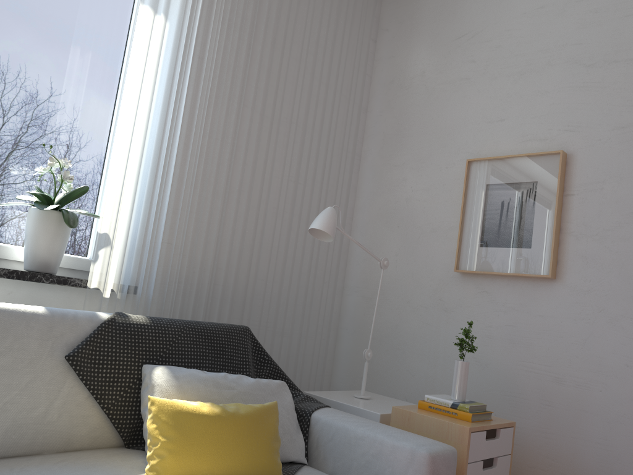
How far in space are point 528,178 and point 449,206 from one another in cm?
40

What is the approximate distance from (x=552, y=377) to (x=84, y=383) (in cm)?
170

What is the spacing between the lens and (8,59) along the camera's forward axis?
199 centimetres

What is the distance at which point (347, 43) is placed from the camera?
2805 mm

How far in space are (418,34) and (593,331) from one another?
1749 millimetres

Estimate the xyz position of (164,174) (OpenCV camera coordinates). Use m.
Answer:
(-0.58, -0.28, 2.10)

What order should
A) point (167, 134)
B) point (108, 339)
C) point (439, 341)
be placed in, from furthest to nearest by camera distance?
1. point (439, 341)
2. point (167, 134)
3. point (108, 339)

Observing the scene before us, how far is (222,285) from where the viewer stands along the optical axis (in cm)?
228

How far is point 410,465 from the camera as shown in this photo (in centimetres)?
156

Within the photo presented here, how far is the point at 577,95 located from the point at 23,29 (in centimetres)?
219

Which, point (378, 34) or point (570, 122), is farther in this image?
point (378, 34)

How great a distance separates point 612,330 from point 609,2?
1.34 m

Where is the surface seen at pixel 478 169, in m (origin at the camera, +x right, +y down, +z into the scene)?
(0.73, -0.35, 2.48)

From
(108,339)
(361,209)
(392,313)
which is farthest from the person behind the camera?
(361,209)

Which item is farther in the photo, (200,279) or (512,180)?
(512,180)

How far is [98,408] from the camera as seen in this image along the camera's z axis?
157 cm

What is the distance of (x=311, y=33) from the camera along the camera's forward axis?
2.66 meters

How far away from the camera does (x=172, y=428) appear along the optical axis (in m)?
1.40

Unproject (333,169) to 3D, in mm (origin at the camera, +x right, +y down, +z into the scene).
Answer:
(86, -392, 2780)

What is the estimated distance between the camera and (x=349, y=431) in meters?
1.73

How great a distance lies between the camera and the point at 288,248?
258cm

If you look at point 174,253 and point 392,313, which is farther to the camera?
point 392,313

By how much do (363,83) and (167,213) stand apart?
1351mm
